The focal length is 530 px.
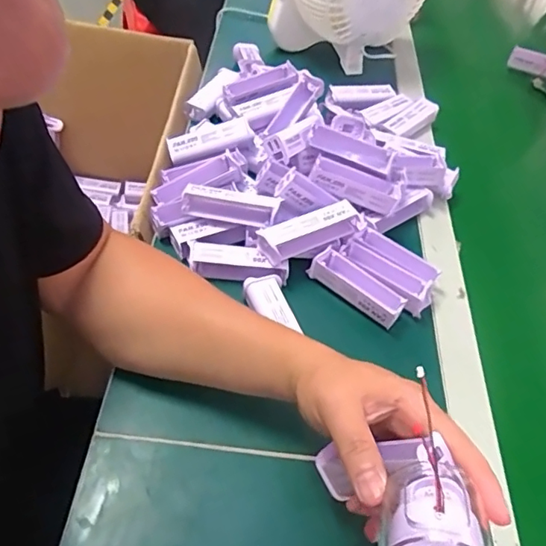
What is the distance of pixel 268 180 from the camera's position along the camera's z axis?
0.580 meters

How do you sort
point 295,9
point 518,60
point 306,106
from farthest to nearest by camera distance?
point 518,60 → point 295,9 → point 306,106

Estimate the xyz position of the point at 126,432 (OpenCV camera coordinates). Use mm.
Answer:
(-119, 130, 431)

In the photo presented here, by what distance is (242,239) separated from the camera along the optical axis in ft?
1.845

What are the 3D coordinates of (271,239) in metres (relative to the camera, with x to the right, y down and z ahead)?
(-0.002, -0.033, 0.517)

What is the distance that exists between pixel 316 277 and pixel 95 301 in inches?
8.86

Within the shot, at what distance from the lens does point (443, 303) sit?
558 mm

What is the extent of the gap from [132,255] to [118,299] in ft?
0.145

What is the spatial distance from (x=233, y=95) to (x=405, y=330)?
1.210ft

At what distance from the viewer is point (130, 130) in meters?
0.961

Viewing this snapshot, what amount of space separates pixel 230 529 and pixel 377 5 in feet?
2.276

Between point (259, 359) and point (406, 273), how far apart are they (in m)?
0.212

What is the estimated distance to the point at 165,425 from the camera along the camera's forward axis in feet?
1.447

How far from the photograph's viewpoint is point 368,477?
31.2cm

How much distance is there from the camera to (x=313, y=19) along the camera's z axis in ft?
2.607

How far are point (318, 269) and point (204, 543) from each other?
0.273 metres

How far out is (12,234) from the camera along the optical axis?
0.348 m

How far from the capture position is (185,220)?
1.827ft

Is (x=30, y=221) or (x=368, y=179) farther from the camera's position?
(x=368, y=179)

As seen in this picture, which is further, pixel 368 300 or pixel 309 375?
pixel 368 300

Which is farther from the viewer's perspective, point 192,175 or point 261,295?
point 192,175

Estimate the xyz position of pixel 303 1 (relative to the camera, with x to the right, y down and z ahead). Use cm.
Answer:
(4.5, -39.8, 77.9)

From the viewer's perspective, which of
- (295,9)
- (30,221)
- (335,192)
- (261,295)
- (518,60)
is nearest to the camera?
(30,221)
